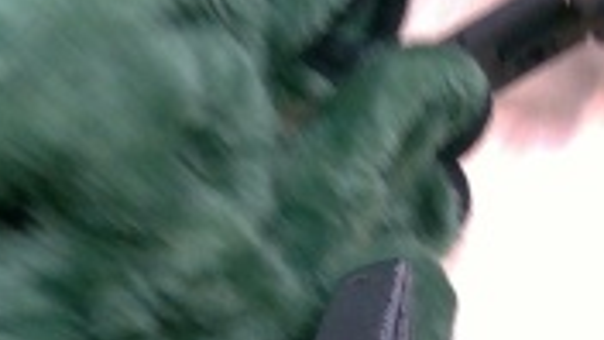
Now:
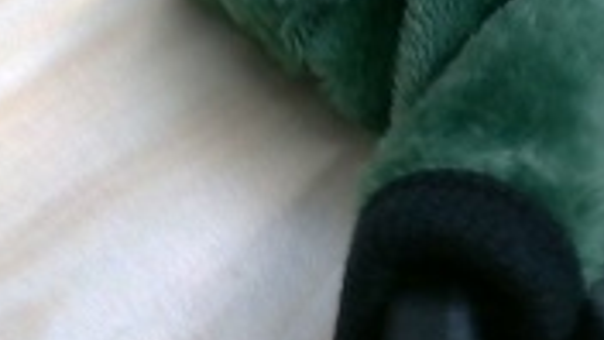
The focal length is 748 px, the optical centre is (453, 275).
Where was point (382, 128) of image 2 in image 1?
out of view
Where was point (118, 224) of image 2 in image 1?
out of view
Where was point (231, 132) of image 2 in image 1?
out of view
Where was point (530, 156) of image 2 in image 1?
out of view
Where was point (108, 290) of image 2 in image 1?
out of view
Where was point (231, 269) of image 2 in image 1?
out of view
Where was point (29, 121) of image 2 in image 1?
out of view
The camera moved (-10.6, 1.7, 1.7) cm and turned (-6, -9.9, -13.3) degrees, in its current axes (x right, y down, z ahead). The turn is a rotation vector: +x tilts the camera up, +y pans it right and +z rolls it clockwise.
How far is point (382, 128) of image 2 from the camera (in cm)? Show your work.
Same point in image 1: out of view, so can't triangulate
Depth by eye ≈ 13.1 cm
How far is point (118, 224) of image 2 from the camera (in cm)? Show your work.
Same point in image 1: out of view, so can't triangulate
Depth by eye ≈ 12.0 cm
